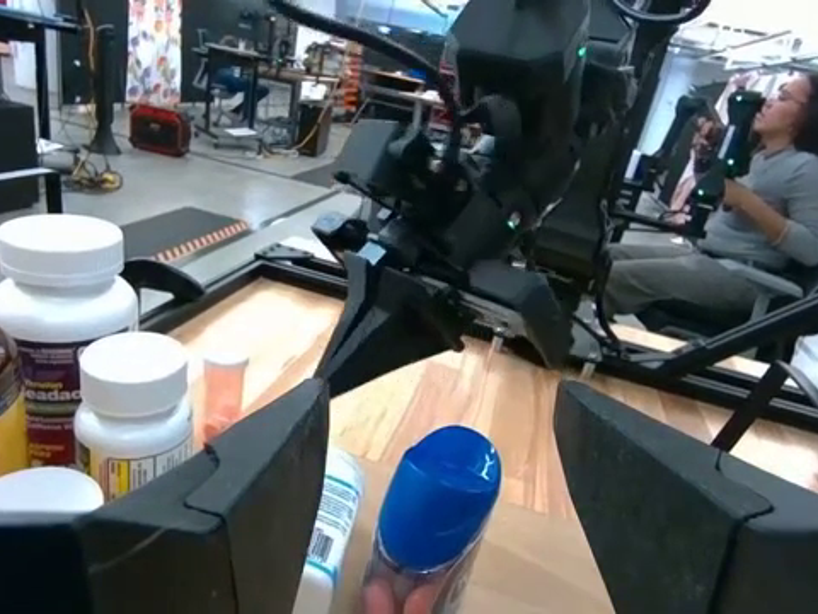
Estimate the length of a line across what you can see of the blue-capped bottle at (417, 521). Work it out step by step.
Physical size ≈ 3.8 cm
Edge pixels: (382, 509), (477, 542)
Size in the image = sqrt((477 - 382)^2 + (542 - 509)^2) = 101 px
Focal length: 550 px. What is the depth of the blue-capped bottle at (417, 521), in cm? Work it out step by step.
Depth = focal length * physical size / size in the image = 550 * 3.8 / 101 = 20.7 cm
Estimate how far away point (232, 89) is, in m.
5.121
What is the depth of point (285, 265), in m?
0.706
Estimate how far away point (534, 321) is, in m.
0.277
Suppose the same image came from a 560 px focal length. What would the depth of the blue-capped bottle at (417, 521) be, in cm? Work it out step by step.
Depth = focal length * physical size / size in the image = 560 * 3.8 / 101 = 21.1 cm
